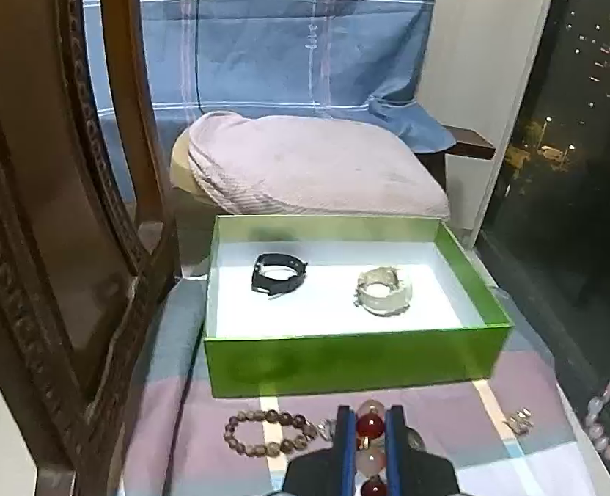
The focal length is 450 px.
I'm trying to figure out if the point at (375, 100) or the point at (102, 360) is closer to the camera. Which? point at (102, 360)
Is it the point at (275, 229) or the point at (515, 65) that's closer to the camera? point at (275, 229)
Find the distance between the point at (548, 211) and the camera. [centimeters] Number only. 114.6
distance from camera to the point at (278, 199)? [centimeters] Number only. 56.2
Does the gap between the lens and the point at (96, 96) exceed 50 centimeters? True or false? true
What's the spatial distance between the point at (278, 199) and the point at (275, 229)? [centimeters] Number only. 5.0
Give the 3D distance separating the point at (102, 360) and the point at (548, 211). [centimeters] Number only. 120.9
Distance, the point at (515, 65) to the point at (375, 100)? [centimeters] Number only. 46.1
